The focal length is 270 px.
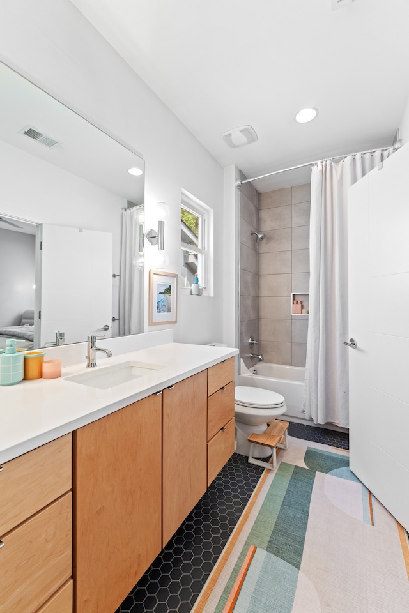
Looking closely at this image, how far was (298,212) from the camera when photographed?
331 cm

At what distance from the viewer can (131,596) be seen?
1.06 metres

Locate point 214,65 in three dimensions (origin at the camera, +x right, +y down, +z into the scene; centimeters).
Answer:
(6, -143, 163)

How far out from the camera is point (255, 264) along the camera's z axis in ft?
11.1

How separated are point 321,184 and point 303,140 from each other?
1.32 feet

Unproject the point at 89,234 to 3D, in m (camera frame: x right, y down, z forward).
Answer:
(-0.57, -0.36, 1.34)

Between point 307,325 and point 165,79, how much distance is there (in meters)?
2.67

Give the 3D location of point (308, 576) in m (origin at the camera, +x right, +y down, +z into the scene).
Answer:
(0.43, 1.12, 1.13)

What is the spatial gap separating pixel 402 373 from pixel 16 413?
1651 millimetres

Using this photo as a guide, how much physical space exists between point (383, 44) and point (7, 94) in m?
1.91

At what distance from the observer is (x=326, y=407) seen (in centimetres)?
239

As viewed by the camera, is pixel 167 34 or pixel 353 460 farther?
pixel 353 460

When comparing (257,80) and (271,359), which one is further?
(271,359)

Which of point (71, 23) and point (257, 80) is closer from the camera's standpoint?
point (71, 23)

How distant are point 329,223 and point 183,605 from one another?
2624 millimetres

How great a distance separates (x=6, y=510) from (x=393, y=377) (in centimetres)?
168

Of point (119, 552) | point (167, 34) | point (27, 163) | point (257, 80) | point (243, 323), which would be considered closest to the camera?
point (119, 552)

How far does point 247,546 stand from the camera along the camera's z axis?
127 cm

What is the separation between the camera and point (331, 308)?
2.43 m

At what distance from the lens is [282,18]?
4.50 ft

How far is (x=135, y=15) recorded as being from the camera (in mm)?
1332

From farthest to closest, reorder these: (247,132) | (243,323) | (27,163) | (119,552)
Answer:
(243,323)
(247,132)
(27,163)
(119,552)

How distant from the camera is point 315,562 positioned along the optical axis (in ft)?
3.92
